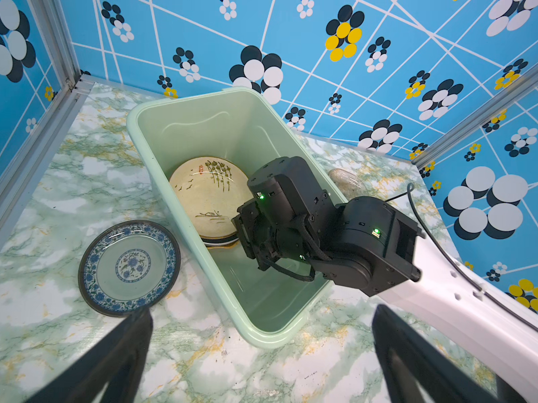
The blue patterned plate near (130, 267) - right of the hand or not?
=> No.
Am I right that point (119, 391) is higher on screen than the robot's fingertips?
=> No.
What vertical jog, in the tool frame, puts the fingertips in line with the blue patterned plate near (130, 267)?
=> 20.5 cm down.
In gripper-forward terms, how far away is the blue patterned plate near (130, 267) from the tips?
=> About 23.3 cm.
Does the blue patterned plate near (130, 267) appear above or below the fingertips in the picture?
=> Above.
